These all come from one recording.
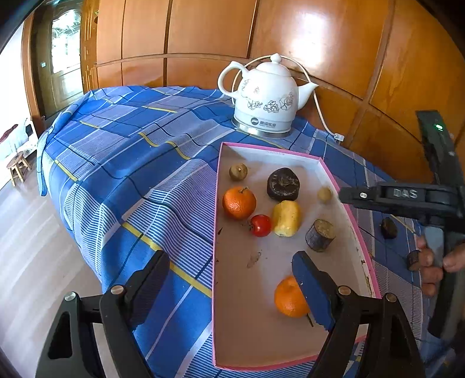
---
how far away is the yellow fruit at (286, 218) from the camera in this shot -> It's about 0.20 m away.
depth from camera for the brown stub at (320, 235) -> 0.19 m.
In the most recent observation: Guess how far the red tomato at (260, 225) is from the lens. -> 0.19 m, roughly.
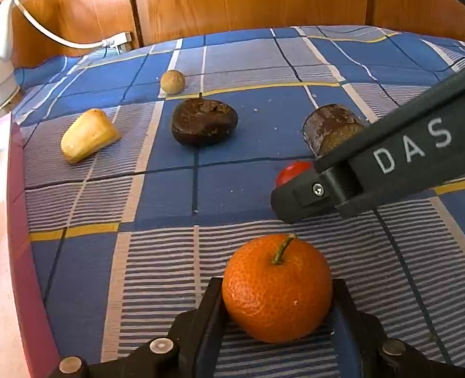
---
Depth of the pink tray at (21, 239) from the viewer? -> Looks like 0.14 m.
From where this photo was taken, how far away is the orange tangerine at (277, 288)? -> That's 0.09 m.
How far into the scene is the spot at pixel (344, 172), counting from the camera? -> Around 0.07 m.
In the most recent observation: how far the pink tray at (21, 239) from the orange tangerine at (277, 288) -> My estimate is 0.14 m.
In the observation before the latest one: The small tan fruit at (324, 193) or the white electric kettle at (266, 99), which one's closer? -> The nearer one is the small tan fruit.
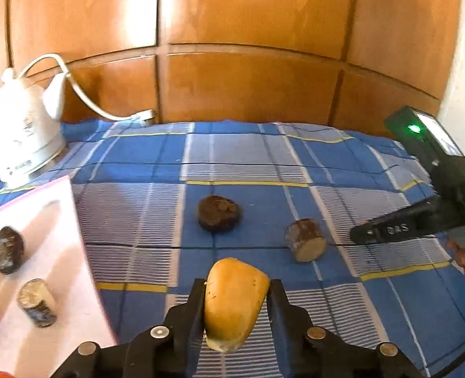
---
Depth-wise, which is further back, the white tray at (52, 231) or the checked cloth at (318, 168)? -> I'd go with the checked cloth.
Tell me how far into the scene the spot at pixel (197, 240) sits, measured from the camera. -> That's 0.23 m.
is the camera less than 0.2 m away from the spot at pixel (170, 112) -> nope
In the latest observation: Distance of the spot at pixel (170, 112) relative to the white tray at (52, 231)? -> About 0.35 m, straight-line.
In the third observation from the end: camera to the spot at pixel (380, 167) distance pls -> About 0.45 m.
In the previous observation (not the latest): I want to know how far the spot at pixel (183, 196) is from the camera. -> It's roughly 0.17 m from the lens.
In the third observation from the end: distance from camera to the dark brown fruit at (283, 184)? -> Looks like 0.24 m.
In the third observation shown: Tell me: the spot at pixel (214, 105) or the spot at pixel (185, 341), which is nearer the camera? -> Closer: the spot at pixel (185, 341)
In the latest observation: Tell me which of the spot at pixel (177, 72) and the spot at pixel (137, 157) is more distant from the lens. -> The spot at pixel (177, 72) is further away.
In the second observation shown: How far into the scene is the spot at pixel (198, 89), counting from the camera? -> It's 0.28 m away.
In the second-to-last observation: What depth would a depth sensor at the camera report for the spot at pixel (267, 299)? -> It's roughly 0.09 m from the lens.
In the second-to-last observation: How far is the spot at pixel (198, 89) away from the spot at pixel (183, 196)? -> Around 0.15 m, point to point.
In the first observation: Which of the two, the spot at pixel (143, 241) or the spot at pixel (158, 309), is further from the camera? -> I think the spot at pixel (143, 241).
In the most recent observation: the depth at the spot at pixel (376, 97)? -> It's 0.50 m away.
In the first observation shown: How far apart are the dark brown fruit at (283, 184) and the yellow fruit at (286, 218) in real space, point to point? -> 0.06 m or so.
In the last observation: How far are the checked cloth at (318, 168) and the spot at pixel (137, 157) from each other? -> My estimate is 0.28 m.
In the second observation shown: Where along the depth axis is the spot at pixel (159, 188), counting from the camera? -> 0.18 m.
